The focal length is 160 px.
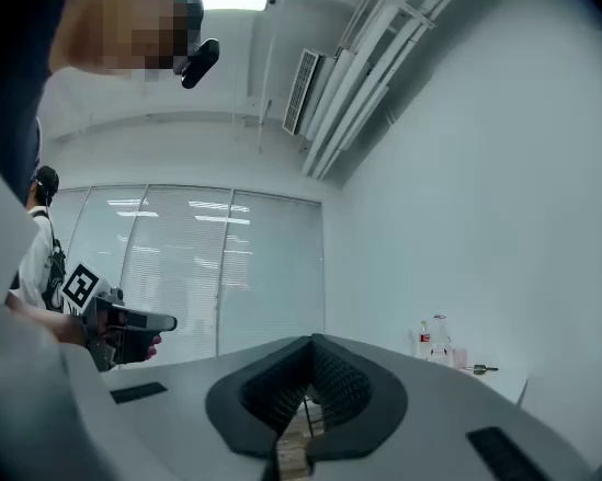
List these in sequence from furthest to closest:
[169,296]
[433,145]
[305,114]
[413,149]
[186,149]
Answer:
1. [186,149]
2. [305,114]
3. [169,296]
4. [413,149]
5. [433,145]

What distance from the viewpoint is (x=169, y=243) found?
150.7 centimetres

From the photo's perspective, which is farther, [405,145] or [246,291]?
[246,291]

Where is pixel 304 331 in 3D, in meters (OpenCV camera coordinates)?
(0.025, 0.939, 1.565)

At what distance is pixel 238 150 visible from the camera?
2108 millimetres

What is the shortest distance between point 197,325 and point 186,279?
1.508 ft

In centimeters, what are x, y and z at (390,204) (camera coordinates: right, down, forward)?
(77.5, -32.5, 131.3)

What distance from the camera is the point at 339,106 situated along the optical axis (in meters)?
1.330

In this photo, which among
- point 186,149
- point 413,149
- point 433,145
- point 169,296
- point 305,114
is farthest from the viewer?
point 186,149

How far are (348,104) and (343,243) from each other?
60.23 inches

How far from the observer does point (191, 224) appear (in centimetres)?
163.9

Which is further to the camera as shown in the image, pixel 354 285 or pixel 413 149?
pixel 354 285

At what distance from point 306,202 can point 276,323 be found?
4.855 feet

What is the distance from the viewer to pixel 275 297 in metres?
1.620

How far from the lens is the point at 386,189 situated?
138.1cm

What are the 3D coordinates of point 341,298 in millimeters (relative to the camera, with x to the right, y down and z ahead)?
(454, 654, 1755)

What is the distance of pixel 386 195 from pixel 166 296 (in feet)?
7.583

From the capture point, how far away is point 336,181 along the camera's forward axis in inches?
93.18

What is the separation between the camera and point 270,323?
1.512 m

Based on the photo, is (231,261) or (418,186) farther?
(231,261)

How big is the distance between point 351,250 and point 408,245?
811 mm

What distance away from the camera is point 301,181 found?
2195 mm

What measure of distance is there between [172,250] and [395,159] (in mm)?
2328
